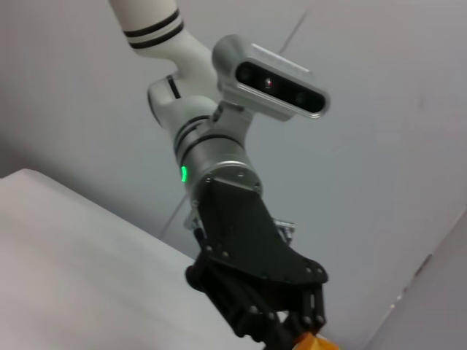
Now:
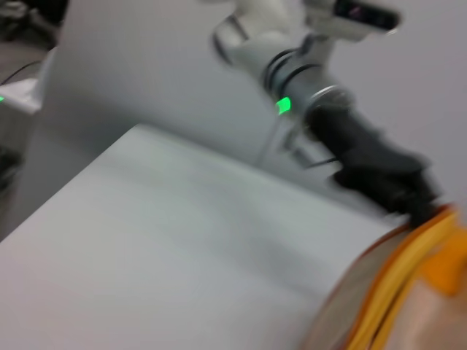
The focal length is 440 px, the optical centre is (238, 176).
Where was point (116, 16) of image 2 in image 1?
[35, 48]
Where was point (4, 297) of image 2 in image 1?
out of view
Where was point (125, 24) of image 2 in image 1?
[43, 58]
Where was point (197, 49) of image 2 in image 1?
[119, 99]
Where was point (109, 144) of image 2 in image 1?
out of view
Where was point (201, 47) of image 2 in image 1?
[124, 98]
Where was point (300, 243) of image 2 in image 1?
[190, 333]
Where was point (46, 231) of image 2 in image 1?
out of view
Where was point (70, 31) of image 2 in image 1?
out of view
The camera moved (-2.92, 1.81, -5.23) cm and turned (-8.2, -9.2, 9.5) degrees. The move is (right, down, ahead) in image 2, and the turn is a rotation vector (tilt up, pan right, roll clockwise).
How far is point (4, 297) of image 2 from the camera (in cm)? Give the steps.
In image 1: out of view, so can't triangulate
Depth: about 31.5 cm
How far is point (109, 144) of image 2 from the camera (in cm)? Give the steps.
In image 1: out of view, so can't triangulate
Depth: about 78.5 cm
